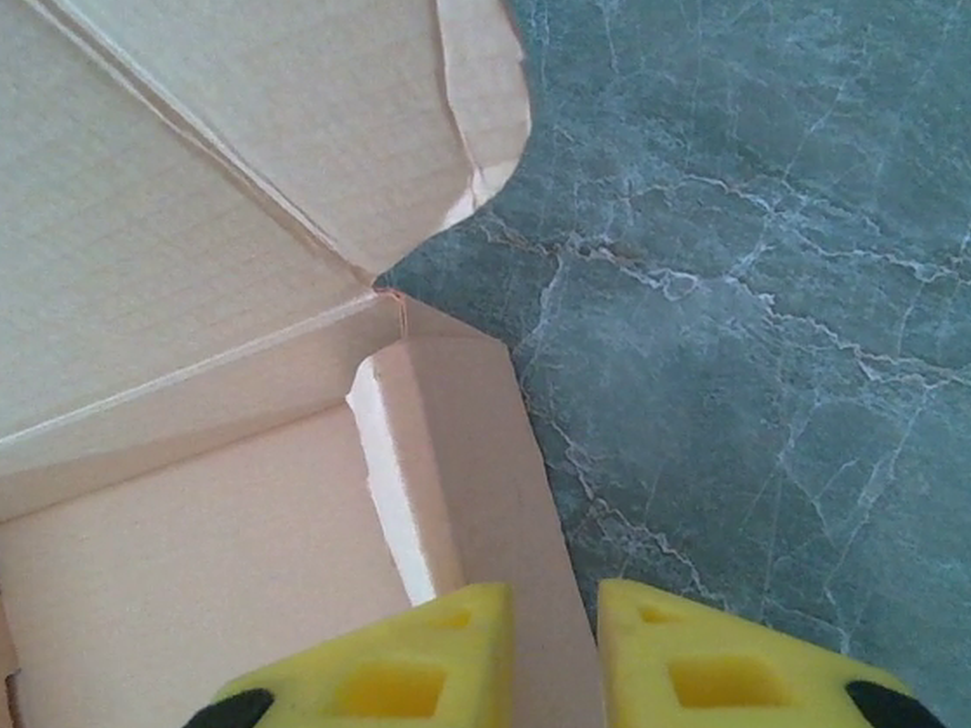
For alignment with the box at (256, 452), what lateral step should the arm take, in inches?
left by 2.5 inches
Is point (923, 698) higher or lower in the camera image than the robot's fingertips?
lower
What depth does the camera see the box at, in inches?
approximately 5.8 inches
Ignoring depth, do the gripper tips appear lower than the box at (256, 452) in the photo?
yes
